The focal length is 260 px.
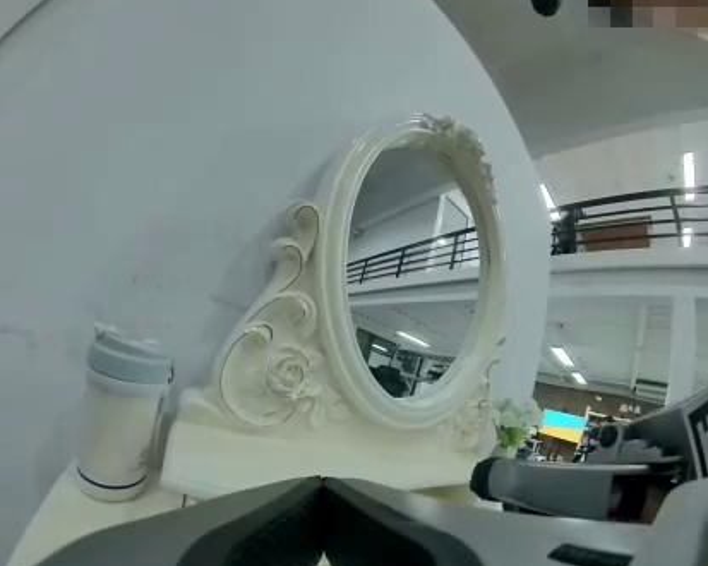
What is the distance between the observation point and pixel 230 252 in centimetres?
35.8

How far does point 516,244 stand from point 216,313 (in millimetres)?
977

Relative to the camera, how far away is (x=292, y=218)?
356 millimetres

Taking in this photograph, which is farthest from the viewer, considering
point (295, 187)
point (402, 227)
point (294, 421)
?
point (402, 227)

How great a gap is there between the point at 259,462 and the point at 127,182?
41.1cm

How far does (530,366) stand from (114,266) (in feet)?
4.269

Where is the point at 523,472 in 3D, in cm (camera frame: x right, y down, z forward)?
(10.3, 10.3, 11.0)

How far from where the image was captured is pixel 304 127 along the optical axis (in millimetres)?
456

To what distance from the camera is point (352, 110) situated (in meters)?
0.525

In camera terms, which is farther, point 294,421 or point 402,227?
point 402,227

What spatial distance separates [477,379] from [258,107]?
2.413ft

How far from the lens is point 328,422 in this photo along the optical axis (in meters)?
0.355

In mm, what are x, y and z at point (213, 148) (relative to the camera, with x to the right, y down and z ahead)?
(-210, -219, 361)

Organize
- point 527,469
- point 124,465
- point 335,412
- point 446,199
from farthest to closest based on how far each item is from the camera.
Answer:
point 446,199, point 335,412, point 124,465, point 527,469

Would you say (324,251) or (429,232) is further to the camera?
(429,232)

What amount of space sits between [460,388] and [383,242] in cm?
36.9

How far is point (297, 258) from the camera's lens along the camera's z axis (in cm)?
35.0

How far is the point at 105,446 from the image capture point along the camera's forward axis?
0.149 metres

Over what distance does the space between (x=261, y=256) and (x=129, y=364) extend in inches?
9.55

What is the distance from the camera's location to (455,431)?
0.525m

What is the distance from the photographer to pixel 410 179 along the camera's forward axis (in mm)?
580

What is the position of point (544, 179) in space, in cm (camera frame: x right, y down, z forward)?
(379.8, -222.8, 467.3)

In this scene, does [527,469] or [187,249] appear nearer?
[527,469]
